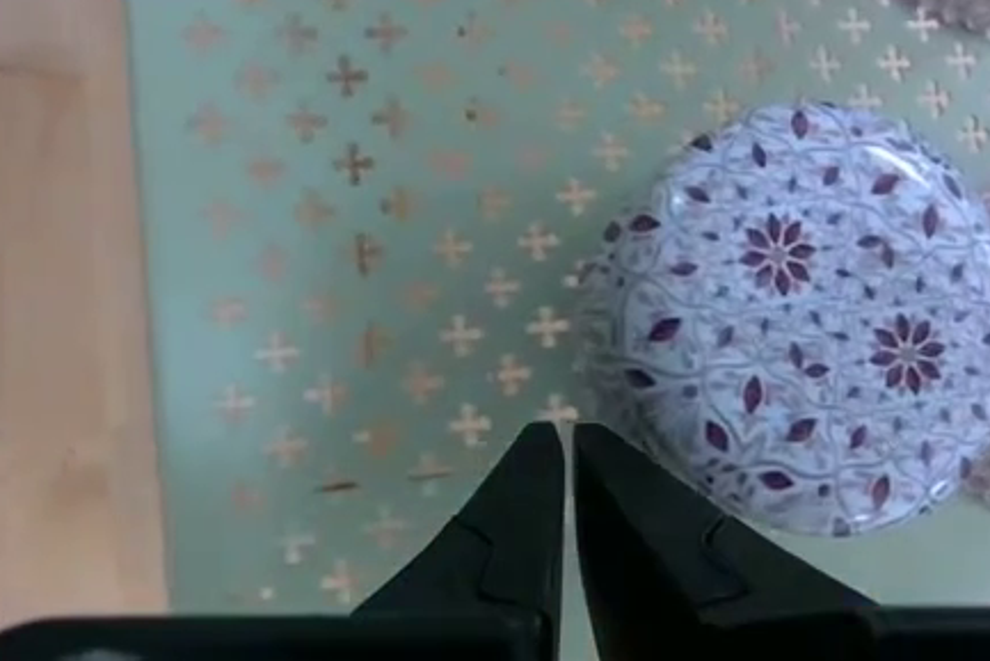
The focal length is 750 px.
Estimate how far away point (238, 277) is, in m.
0.127
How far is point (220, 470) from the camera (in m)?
0.124
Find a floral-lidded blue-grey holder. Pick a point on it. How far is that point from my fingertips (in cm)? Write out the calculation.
Where the fingertips would meet: at (583, 465), depth ≈ 10.9 cm
Floral-lidded blue-grey holder: at (803, 321), depth ≈ 10.1 cm
Ahead = object depth - fingertip depth = 10.1 - 10.9 = -0.8 cm
Right of the fingertips ≈ 2.9 cm
Down from the fingertips ≈ -2.1 cm
Straight-line distance = sqrt(ahead^2 + right^2 + down^2) = sqrt((-0.8)^2 + 2.9^2 + (-2.1)^2) = 3.7 cm
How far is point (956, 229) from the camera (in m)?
0.105
